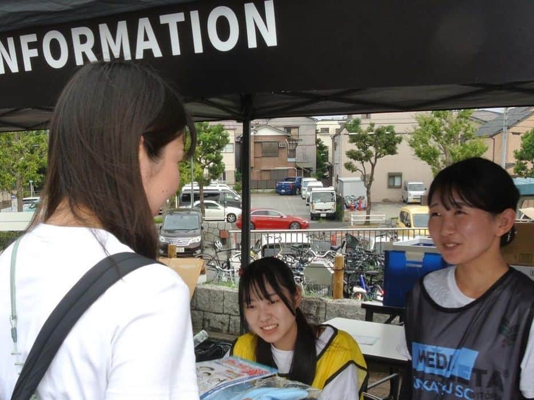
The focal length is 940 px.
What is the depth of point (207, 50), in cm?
206.1
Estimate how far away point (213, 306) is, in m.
5.317
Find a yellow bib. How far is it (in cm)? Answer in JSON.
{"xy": [323, 376], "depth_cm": 236.0}
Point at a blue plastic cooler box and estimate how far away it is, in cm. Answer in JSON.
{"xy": [405, 274], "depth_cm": 375.2}
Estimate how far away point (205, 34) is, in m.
2.043
